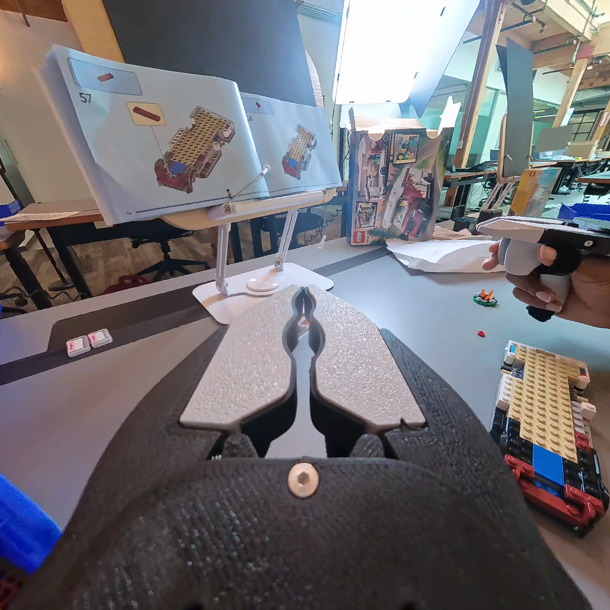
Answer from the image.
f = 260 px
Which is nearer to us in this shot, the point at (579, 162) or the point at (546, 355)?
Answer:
the point at (546, 355)
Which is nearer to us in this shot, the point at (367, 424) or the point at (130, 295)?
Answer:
the point at (367, 424)
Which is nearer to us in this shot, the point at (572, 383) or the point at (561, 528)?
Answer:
the point at (561, 528)
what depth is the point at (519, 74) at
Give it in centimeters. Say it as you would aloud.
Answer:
ninety-five centimetres
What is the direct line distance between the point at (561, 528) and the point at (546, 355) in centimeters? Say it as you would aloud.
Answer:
seventeen centimetres
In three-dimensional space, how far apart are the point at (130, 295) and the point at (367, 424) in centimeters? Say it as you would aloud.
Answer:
fifty-two centimetres
